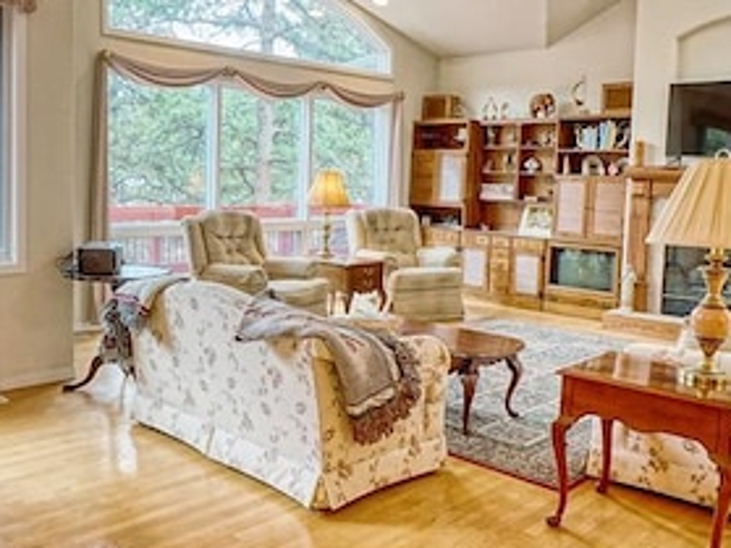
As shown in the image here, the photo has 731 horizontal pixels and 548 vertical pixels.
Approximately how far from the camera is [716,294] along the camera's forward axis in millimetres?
2870

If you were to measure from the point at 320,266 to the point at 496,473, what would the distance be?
3.07m

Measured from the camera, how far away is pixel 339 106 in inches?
325

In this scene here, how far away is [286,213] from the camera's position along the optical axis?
791 centimetres

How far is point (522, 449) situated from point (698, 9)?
15.9 ft

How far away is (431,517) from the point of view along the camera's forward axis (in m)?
3.13

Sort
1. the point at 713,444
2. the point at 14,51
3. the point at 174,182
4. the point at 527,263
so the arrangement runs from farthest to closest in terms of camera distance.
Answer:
the point at 527,263 → the point at 174,182 → the point at 14,51 → the point at 713,444

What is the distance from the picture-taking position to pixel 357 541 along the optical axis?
2896mm

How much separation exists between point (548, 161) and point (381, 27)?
230 centimetres

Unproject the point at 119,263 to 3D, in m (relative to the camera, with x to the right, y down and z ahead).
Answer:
(-1.48, -0.07, 4.55)

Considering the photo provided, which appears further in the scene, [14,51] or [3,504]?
[14,51]

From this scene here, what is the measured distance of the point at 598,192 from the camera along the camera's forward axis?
25.3ft

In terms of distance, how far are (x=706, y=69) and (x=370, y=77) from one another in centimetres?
321

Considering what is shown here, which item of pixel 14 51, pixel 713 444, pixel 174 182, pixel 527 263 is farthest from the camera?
pixel 527 263

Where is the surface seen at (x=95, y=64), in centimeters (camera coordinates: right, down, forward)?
(-215, -166, 595)

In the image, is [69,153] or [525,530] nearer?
[525,530]

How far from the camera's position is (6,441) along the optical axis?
3.63 metres

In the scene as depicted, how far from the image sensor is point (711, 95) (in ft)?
22.7

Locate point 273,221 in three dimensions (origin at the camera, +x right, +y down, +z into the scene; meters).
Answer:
(-0.94, -0.53, 7.74)

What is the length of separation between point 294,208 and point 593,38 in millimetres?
3459

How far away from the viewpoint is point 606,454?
3.50m

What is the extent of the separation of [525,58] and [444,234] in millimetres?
2078
